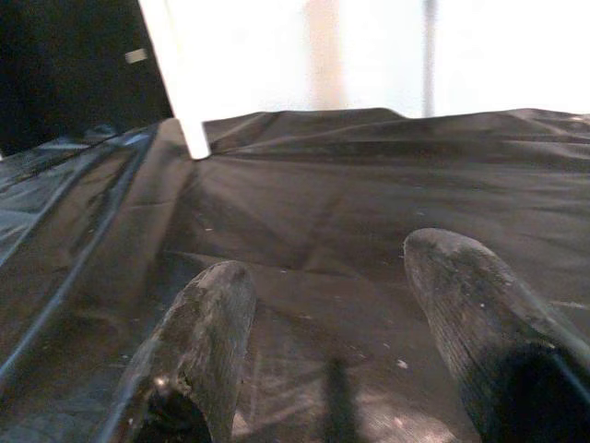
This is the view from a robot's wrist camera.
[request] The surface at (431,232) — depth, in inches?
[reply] 3.7 inches.
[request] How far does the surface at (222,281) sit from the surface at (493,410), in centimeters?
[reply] 5.7 centimeters.
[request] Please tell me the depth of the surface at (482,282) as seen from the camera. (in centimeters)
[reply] 7.0 centimeters.
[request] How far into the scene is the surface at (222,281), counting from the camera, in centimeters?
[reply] 8.2 centimeters.
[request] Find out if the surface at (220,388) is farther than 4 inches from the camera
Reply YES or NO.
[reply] NO.
